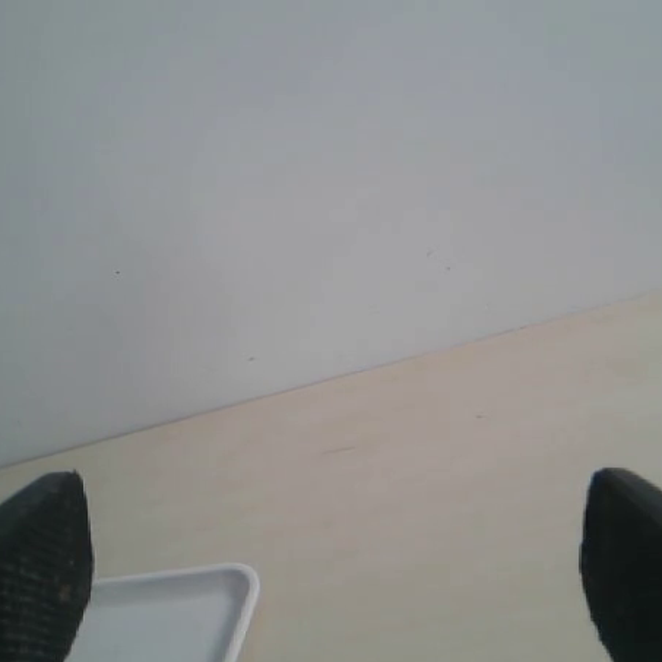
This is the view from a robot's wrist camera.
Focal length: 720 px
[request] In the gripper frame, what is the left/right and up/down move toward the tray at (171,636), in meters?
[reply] Left: 0.096 m, down: 0.264 m.
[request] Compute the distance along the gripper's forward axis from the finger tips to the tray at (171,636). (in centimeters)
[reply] ~25.2 cm.
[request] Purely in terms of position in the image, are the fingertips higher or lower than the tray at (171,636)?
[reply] Higher.
